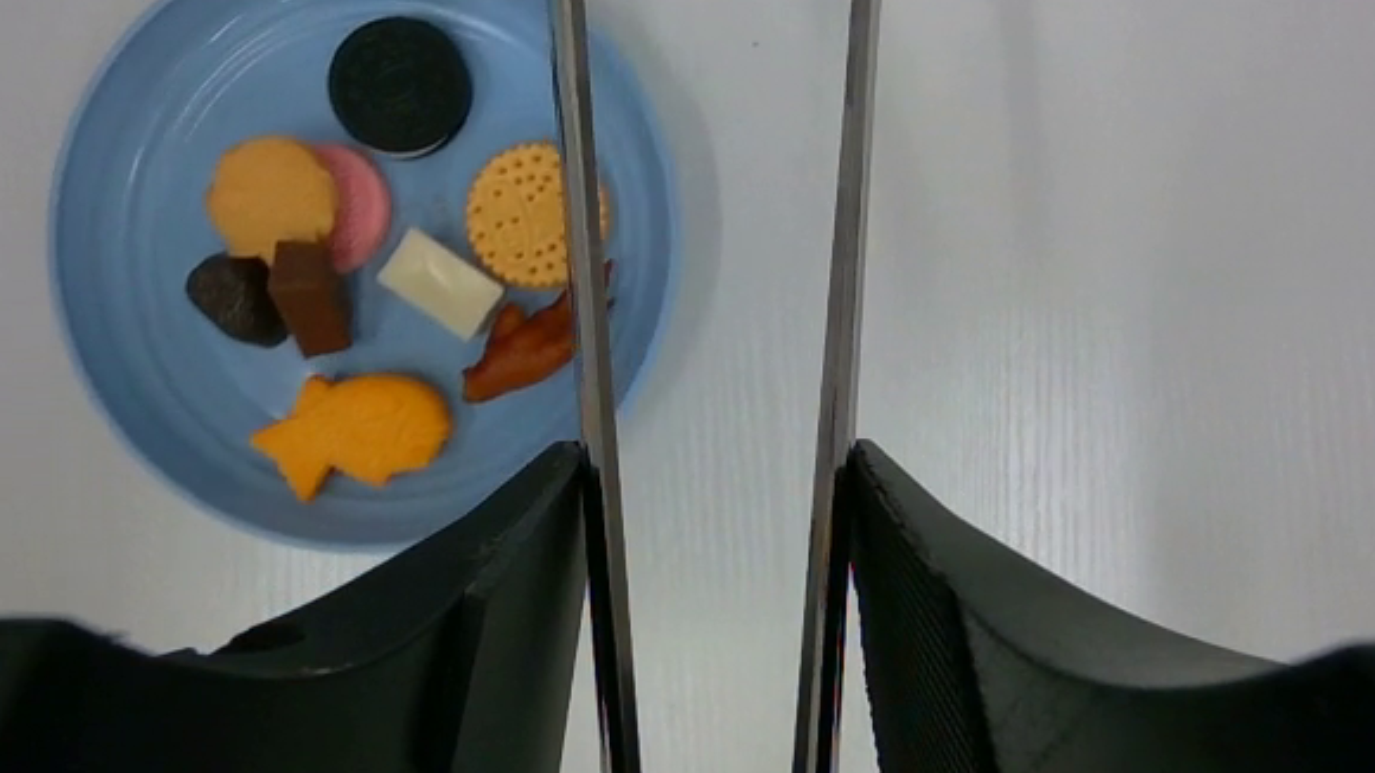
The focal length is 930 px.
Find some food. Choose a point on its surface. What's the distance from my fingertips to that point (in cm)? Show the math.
Where the fingertips would meet: at (712, 465), depth ~ 14.9 cm
Food: at (359, 432), depth ~ 29.6 cm
Forward = object depth - fingertip depth = 29.6 - 14.9 = 14.7 cm
Right of the fingertips ~ -11.2 cm
Down from the fingertips ~ 0.9 cm
Distance = sqrt(forward**2 + right**2 + down**2) = sqrt(14.7**2 + (-11.2)**2 + 0.9**2) = 18.5 cm
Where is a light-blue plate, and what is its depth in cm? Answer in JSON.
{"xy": [200, 86], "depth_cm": 30.7}
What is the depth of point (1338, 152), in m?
0.323
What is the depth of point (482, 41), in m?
0.312
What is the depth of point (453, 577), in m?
0.092
